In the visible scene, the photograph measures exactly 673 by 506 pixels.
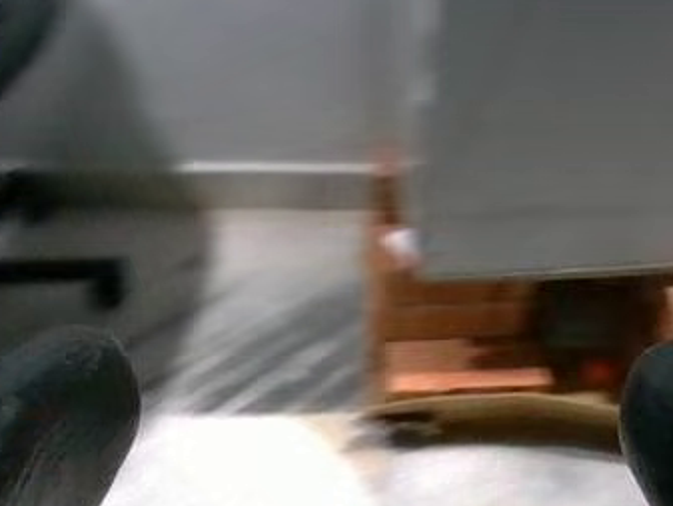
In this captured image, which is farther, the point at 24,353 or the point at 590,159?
the point at 590,159

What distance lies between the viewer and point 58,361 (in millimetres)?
83

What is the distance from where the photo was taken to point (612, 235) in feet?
3.035

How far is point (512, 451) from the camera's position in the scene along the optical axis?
101.2 centimetres

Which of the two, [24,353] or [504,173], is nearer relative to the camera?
[24,353]

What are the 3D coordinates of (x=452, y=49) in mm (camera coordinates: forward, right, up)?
(807, 111, 194)

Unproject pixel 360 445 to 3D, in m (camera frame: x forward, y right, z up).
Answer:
(1.021, 0.029, -0.244)

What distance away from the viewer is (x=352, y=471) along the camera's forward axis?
3.244ft

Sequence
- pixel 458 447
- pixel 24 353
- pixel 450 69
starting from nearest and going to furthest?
1. pixel 24 353
2. pixel 450 69
3. pixel 458 447

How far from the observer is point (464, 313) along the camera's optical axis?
1.053m

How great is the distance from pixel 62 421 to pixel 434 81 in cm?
78.1

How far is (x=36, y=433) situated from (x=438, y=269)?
0.872 m

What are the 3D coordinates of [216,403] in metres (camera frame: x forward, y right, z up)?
(1.079, -0.161, -0.201)

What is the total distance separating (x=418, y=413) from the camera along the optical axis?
1013mm

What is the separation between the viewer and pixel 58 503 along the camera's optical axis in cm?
7.8

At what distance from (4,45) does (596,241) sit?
0.700 m

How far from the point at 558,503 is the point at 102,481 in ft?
3.089

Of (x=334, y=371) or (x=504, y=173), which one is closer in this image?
(x=504, y=173)

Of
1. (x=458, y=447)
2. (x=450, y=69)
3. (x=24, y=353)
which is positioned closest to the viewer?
(x=24, y=353)

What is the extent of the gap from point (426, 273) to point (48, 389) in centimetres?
87.0

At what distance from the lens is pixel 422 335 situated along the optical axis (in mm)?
1071

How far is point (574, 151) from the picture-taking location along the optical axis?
869 mm

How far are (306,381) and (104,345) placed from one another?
3.384 feet
